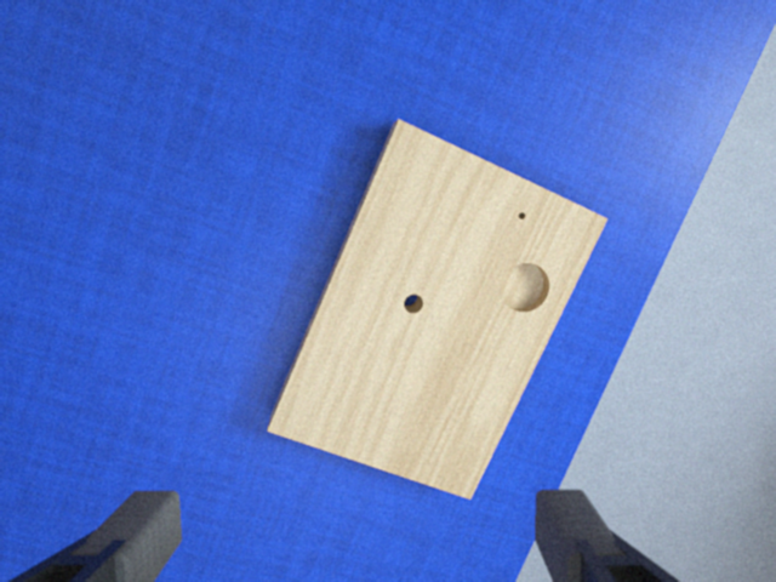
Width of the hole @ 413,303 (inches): 0.5in
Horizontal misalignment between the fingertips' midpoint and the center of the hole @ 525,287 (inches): 5.1in
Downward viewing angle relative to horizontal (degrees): 77 degrees
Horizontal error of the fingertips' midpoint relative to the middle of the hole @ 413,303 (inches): 2.1in
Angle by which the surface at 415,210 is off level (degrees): 0 degrees
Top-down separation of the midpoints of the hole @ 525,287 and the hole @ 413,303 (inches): 3.0in
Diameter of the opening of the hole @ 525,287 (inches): 1.3in
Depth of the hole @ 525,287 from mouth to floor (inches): 0.4in
